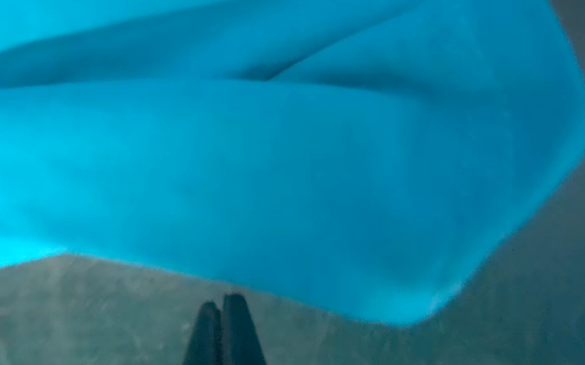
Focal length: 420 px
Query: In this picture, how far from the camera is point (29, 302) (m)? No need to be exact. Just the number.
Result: 0.13
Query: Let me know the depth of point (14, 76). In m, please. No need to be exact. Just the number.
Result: 0.08
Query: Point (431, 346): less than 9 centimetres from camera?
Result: No.
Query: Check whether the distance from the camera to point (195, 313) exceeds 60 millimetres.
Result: Yes.
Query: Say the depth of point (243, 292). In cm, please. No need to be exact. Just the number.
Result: 14
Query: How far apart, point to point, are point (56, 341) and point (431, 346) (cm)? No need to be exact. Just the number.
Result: 12
